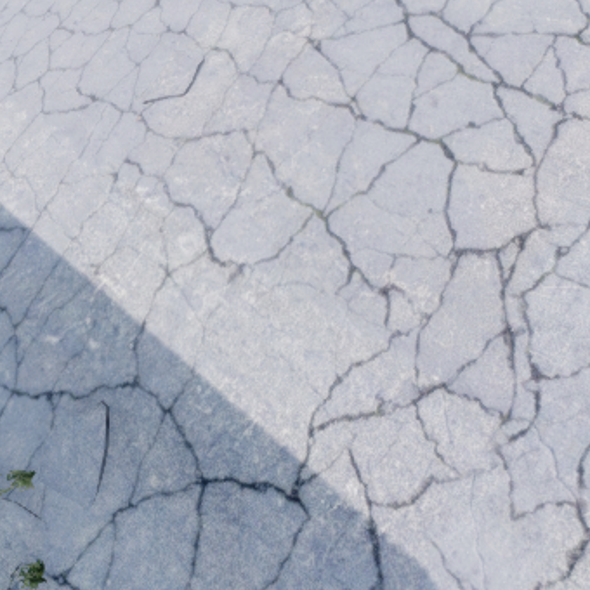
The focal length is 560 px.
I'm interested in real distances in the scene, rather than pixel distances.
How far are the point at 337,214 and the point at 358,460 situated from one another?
1821 millimetres

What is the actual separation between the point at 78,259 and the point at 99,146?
4.29 ft

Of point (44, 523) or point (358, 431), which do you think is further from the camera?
point (44, 523)

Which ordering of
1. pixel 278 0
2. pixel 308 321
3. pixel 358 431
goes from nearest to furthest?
pixel 358 431 → pixel 308 321 → pixel 278 0

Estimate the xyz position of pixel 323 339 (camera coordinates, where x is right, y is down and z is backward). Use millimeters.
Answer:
(203, 295, -4153)

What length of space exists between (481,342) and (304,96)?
2694 mm

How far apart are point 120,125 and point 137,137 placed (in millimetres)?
341

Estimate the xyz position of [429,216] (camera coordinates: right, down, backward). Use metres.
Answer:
(1.00, -0.61, -4.16)

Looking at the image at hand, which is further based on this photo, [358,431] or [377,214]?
[377,214]

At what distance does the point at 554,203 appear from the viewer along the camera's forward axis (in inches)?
152

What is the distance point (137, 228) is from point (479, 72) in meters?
3.31

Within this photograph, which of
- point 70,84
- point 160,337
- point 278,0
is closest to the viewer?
point 160,337

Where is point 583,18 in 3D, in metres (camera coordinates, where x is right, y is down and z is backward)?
(2.29, -2.21, -4.21)

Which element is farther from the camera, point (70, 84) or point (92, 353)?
point (70, 84)

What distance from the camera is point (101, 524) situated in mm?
4318

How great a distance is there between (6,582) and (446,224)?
423 cm

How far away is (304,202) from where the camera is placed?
4.58 m

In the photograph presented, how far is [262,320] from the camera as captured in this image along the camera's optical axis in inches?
172

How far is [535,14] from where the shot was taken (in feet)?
14.3

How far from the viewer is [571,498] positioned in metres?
3.35

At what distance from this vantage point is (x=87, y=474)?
446cm

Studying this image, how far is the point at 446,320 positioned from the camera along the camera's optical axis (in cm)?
388

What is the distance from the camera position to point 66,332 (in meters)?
5.03
